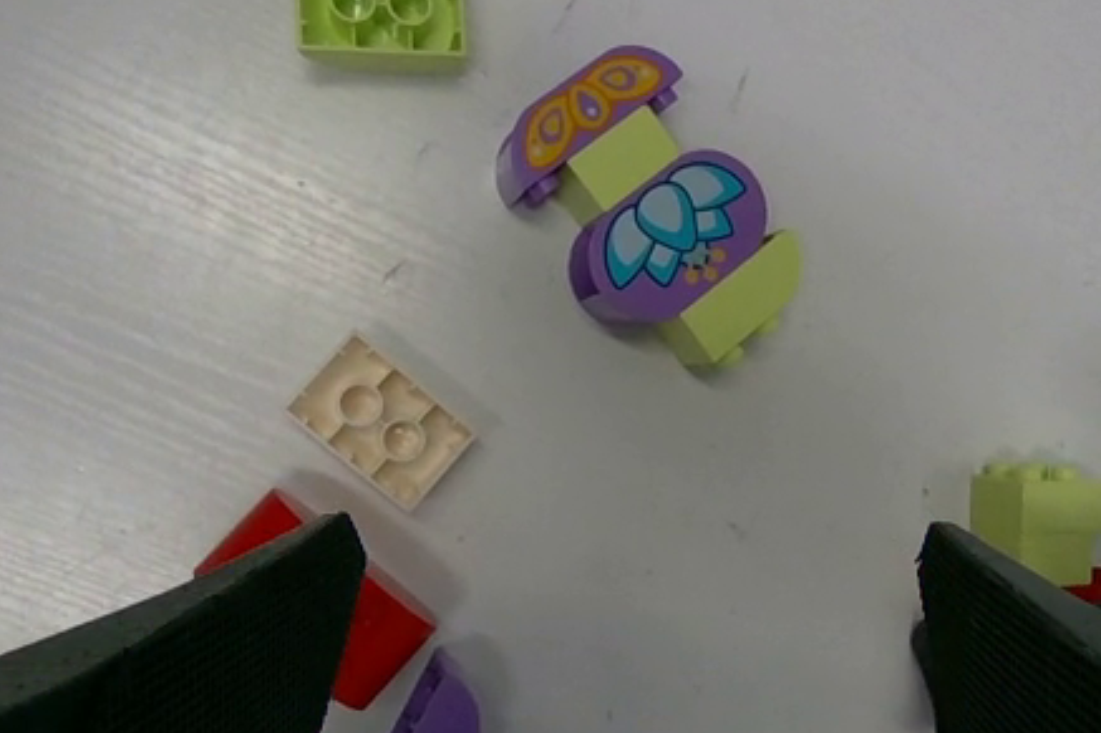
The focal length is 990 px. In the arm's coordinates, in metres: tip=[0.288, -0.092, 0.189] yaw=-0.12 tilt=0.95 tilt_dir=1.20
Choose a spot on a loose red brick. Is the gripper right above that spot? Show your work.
Loose red brick: at (376, 615)
Going straight down, the gripper lands at: (478, 483)
Error right in the image ≈ -0.032 m
Error up in the image ≈ -0.035 m
Image right, in the arm's axes = (cos(yaw), sin(yaw)) = (cos(-0.12), sin(-0.12)) = (0.993, -0.120)
Image up, in the arm's axes = (-sin(yaw), cos(yaw)) = (0.120, 0.993)
Move = error right × image right + error up × image up = -0.032 × (0.993, -0.120) + (-0.035) × (0.120, 0.993) = (-0.036, -0.031) m
New position = tip + move = (0.288, -0.092) + (-0.036, -0.031) = (0.252, -0.123) m
Length of the move = √((-0.036)² + (-0.031)²) = 0.048 m
Lined up (within 0.02 m)? 0.048 ≥ 0.02, so no
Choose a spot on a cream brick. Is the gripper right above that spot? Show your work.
Cream brick: at (384, 421)
Going straight down, the gripper lands at: (478, 483)
Error right in the image ≈ -0.031 m
Error up in the image ≈ 0.019 m
Image right, in the arm's axes = (cos(yaw), sin(yaw)) = (cos(-0.12), sin(-0.12)) = (0.993, -0.120)
Image up, in the arm's axes = (-sin(yaw), cos(yaw)) = (0.120, 0.993)
Move = error right × image right + error up × image up = -0.031 × (0.993, -0.120) + 0.019 × (0.120, 0.993) = (-0.029, 0.023) m
New position = tip + move = (0.288, -0.092) + (-0.029, 0.023) = (0.259, -0.069) m
Length of the move = √((-0.029)² + 0.023²) = 0.037 m
Lined up (within 0.02 m)? 0.037 ≥ 0.02, so no
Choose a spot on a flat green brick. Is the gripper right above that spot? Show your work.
Flat green brick: at (384, 1)
Going straight down, the gripper lands at: (478, 483)
Error right in the image ≈ -0.033 m
Error up in the image ≈ 0.141 m
Image right, in the arm's axes = (cos(yaw), sin(yaw)) = (cos(-0.12), sin(-0.12)) = (0.993, -0.120)
Image up, in the arm's axes = (-sin(yaw), cos(yaw)) = (0.120, 0.993)
Move = error right × image right + error up × image up = -0.033 × (0.993, -0.120) + 0.141 × (0.120, 0.993) = (-0.016, 0.144) m
New position = tip + move = (0.288, -0.092) + (-0.016, 0.144) = (0.272, 0.052) m
Length of the move = √((-0.016)² + 0.144²) = 0.145 m
Lined up (within 0.02 m)? 0.145 ≥ 0.02, so no
